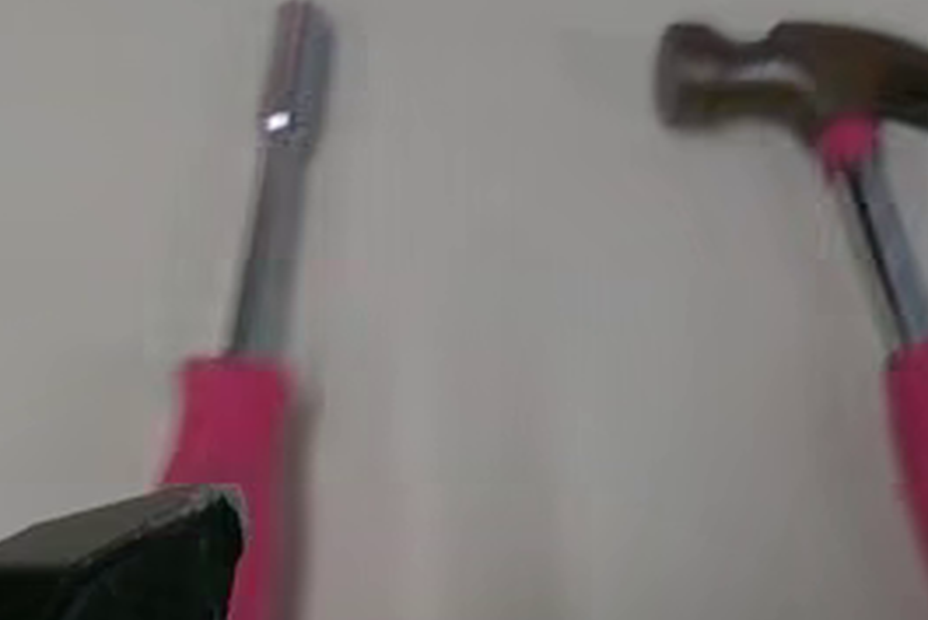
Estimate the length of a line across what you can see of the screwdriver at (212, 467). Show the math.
Physical size: about 1.8 cm
Edges: (167, 464), (285, 474)
Size in the image = sqrt((285 - 167)^2 + (474 - 464)^2) = 118 px
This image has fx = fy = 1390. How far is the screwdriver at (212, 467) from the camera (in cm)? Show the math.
Distance = focal length * physical size / size in the image = 1390 * 1.8 / 118 = 21.2 cm
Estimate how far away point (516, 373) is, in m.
0.241
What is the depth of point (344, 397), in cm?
23.3
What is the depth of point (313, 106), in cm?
26.4
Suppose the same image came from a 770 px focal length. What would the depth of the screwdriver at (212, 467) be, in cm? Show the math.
Distance = focal length * physical size / size in the image = 770 * 1.8 / 118 = 11.7 cm
